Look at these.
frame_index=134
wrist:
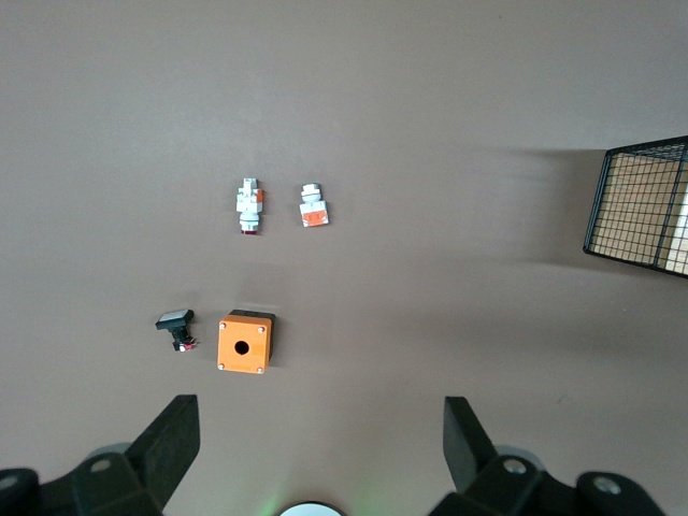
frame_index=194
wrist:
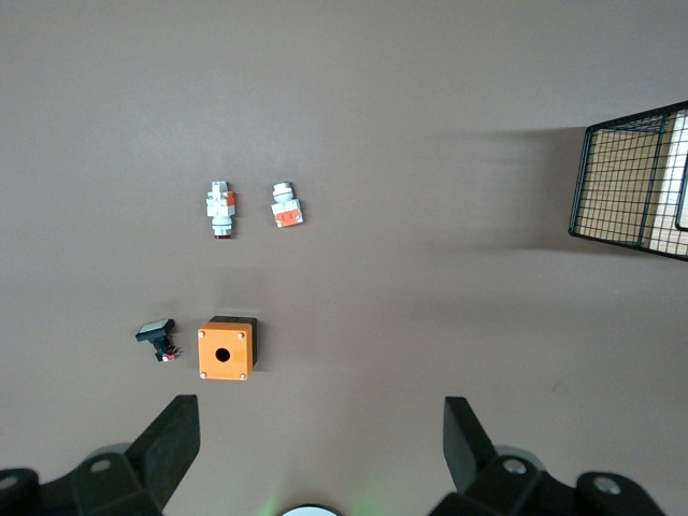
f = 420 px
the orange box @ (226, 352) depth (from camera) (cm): 61.9
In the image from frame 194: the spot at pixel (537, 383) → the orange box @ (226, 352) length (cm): 49.6
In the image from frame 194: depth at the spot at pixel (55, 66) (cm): 59.9
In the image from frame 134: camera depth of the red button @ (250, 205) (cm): 61.2
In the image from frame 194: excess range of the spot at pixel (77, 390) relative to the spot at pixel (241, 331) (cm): 9.2
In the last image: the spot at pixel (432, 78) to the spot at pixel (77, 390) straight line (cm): 75.7
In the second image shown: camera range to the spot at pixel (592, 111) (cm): 59.1
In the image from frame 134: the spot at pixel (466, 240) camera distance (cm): 65.0
